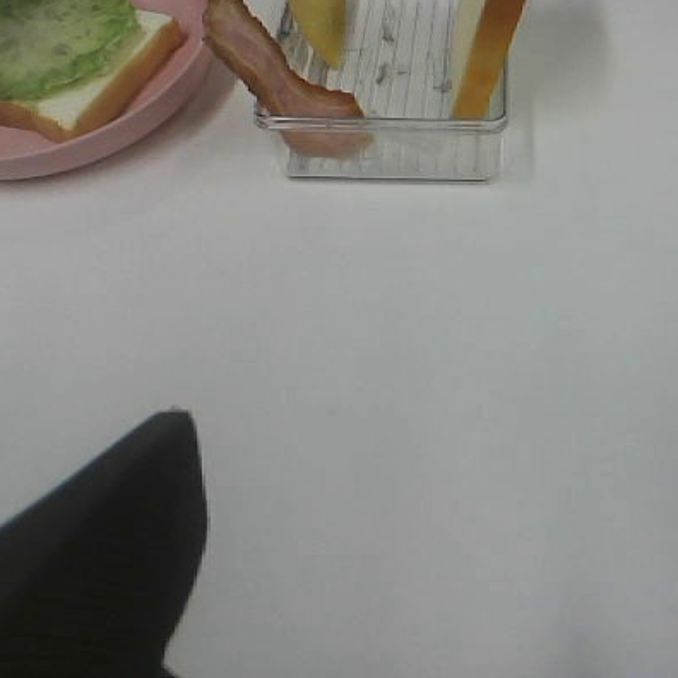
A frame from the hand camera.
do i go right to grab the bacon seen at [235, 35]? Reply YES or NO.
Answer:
NO
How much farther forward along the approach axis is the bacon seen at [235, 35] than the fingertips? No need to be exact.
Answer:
Around 34 centimetres forward.
